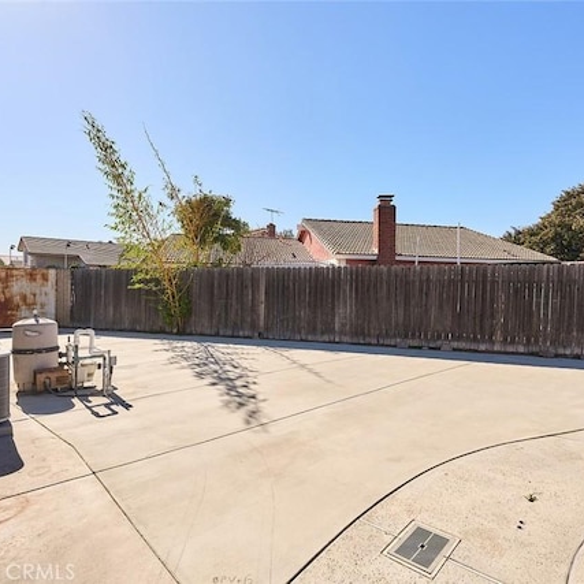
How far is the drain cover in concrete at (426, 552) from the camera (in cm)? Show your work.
Edge pixels: (397, 536), (446, 560)
Physical span ≈ 28.9 cm
Span in the image = sqrt((446 - 397)^2 + (560 - 536)^2) = 55 px
Focal length ≈ 400 px
Distance = focal length * physical span / span in the image = 400 * 28.9 / 55 = 210.2 cm
